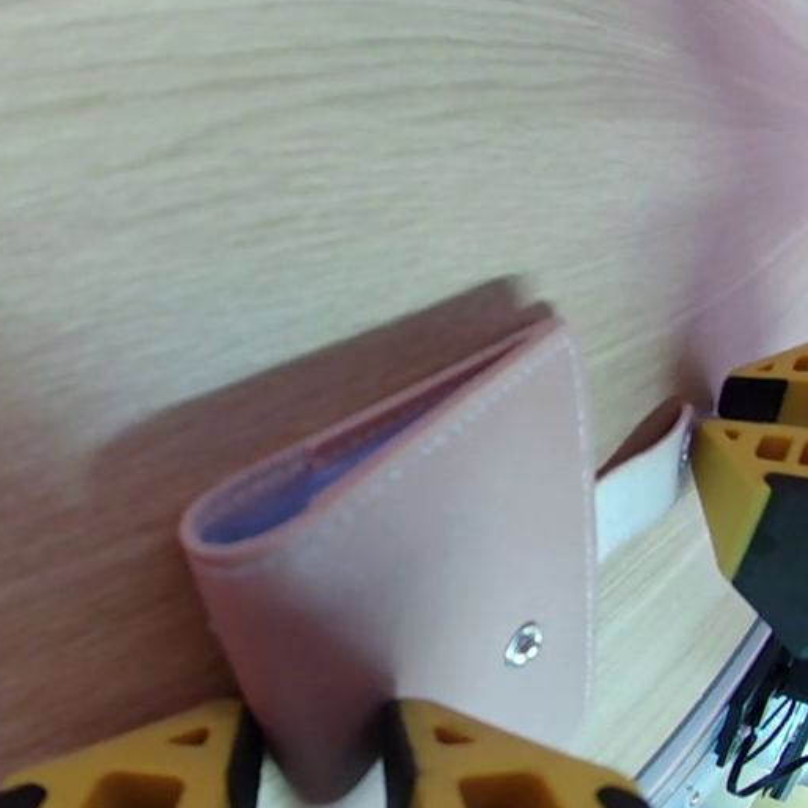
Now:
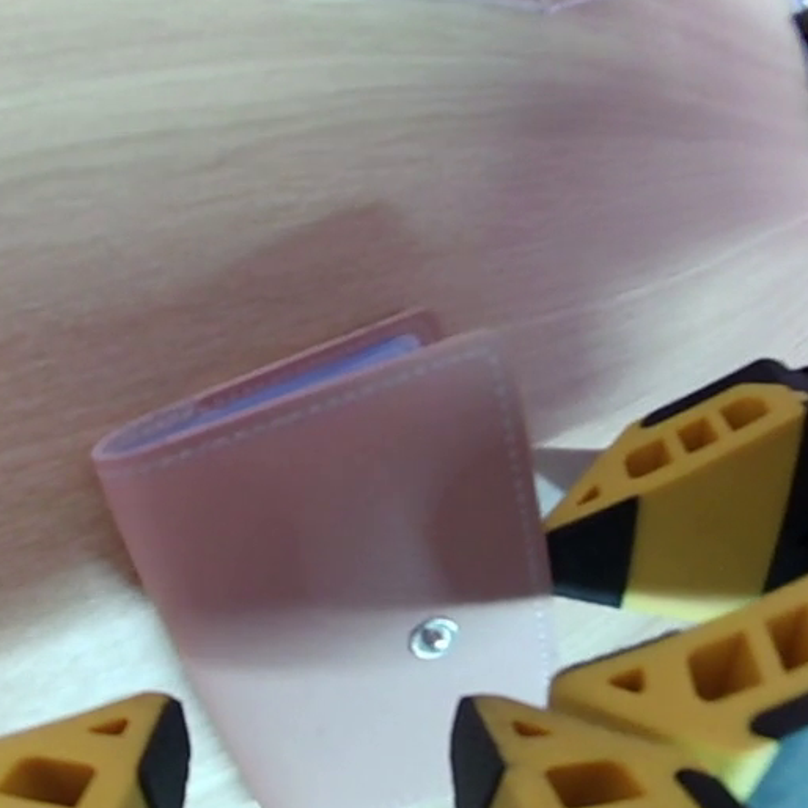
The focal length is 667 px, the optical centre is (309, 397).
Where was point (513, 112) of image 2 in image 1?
[580, 85]
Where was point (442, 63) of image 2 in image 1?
[499, 12]
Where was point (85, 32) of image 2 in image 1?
out of view
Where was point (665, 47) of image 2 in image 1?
[717, 19]
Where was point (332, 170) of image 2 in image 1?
[357, 161]
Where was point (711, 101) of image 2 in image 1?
[756, 83]
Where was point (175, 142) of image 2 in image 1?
[108, 117]
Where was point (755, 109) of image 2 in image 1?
[788, 93]
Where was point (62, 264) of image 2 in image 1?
out of view
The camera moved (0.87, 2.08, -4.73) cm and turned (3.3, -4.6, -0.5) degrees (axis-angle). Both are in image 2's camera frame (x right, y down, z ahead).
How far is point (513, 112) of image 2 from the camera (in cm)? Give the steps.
Same point in image 1: (580, 85)
Lens distortion: too large to triangulate
Depth ≈ 15.7 cm
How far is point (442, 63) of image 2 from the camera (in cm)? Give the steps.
Same point in image 1: (499, 12)
Lens distortion: too large to triangulate
Depth ≈ 14.4 cm
